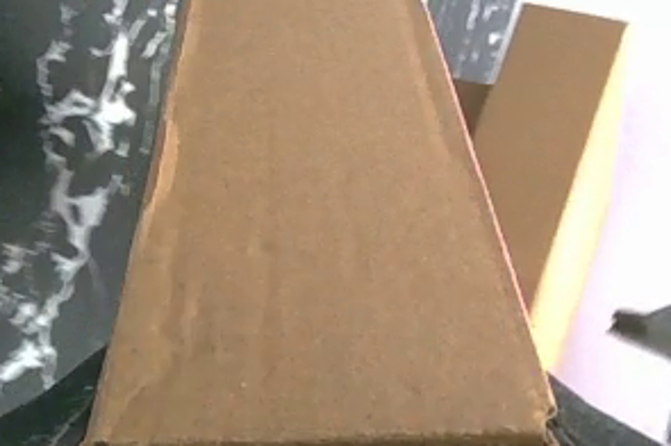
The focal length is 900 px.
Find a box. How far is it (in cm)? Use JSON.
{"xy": [315, 276], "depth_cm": 11.4}
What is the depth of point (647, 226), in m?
0.758
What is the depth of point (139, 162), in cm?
31.4
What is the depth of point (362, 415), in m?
0.097
